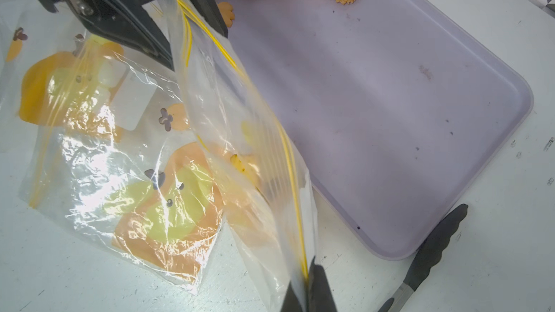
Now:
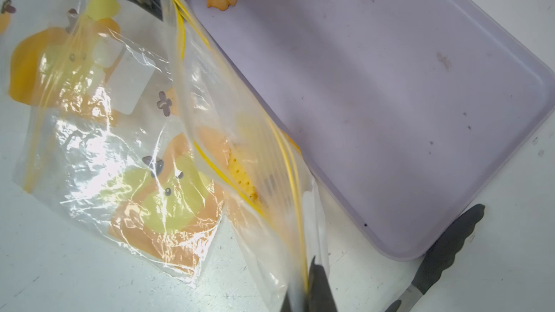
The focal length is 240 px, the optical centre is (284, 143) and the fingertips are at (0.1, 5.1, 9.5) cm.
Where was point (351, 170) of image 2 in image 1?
[344, 176]
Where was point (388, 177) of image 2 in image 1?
[379, 181]
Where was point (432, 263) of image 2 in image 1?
[421, 260]
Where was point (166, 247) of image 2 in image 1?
[168, 256]
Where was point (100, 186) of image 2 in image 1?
[104, 199]
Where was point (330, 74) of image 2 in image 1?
[322, 87]
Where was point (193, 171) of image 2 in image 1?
[193, 182]
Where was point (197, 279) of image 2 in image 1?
[198, 286]
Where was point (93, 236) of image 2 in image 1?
[97, 248]
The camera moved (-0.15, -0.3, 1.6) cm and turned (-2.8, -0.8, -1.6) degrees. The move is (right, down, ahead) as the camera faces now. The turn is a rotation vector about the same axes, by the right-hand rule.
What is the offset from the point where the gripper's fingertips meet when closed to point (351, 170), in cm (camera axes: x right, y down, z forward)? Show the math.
In image 1: (344, 176)
Lens distortion: small
Without the rotation = (344, 176) rotated by (2.8, 0.8, 1.6) degrees = (346, 166)
Parallax in x = 346 - 351 = -5 px, too small to triangulate
Depth ~ 25.2 cm
Right of the camera ~ 7.0 cm
Down from the camera ~ 2.6 cm
From the fingertips = (right, down, depth) - fingertips = (7.0, 2.6, 25.2) - (0.1, 5.1, 9.5) = (6.9, -2.5, 15.7) cm
Between the fingers? no
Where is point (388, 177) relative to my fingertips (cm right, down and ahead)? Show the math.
In image 1: (379, 181)
Lens distortion: small
Without the rotation = (379, 181) rotated by (2.8, 0.8, 1.6) degrees = (381, 172)
Parallax in x = 381 - 388 = -7 px, too small to triangulate
Depth ~ 25.0 cm
Right of the camera ~ 10.8 cm
Down from the camera ~ 3.3 cm
From the fingertips = (right, down, depth) - fingertips = (10.8, 3.3, 25.0) - (0.1, 5.1, 9.5) = (10.7, -1.8, 15.5) cm
Between the fingers? no
